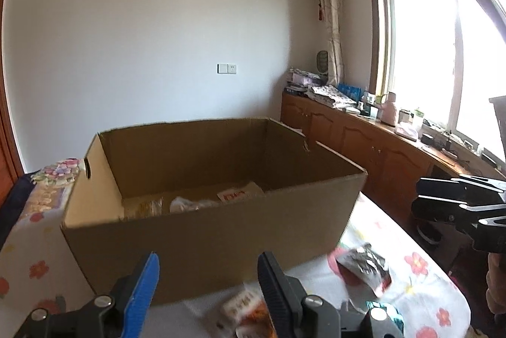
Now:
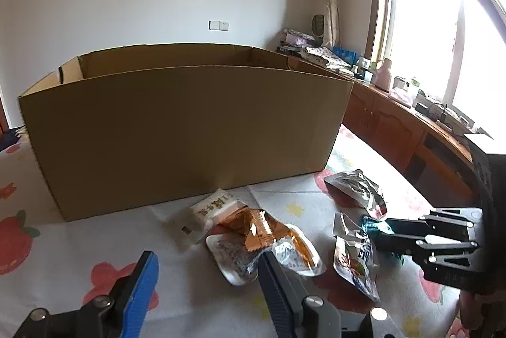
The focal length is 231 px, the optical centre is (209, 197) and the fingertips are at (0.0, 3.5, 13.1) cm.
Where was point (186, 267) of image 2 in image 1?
out of view
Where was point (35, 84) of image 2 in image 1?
[70, 196]
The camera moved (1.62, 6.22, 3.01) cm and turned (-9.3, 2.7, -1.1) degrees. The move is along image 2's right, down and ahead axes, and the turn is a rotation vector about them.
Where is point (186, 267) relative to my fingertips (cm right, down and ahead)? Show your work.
In image 1: out of view, so can't triangulate
Depth ≈ 16.2 cm
Right of the camera ≈ -1.7 cm
Down from the camera ≈ 5.1 cm
Offset = (right, down, depth) - fingertips = (-1.7, 5.1, 16.2) - (0.0, 3.5, 13.1) = (-1.7, 1.6, 3.1) cm
Between the fingers? no
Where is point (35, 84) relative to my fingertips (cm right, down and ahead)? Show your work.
In image 1: (70, 196)
Lens distortion: too large to triangulate
Depth ≈ 12.7 cm
Right of the camera ≈ -13.8 cm
Down from the camera ≈ -9.0 cm
Offset = (right, down, depth) - fingertips = (-13.8, -9.0, 12.7) - (0.0, 3.5, 13.1) = (-13.8, -12.5, -0.4) cm
Between the fingers? no
